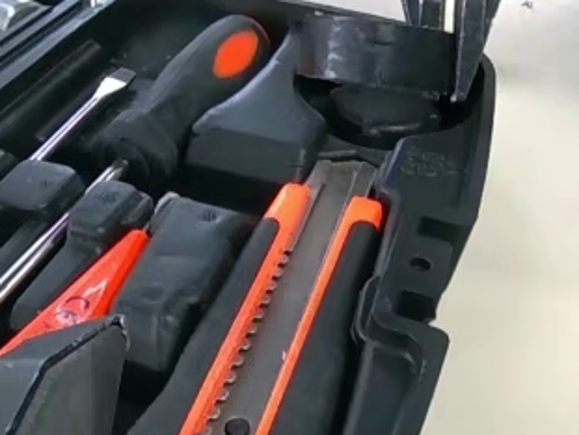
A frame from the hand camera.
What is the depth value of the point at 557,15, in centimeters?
33.7
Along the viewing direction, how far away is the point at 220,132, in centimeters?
21.4
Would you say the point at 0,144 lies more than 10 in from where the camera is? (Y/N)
N
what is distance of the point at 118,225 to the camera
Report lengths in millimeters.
184
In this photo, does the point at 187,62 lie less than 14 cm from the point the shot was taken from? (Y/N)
N
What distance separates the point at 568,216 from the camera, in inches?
8.4
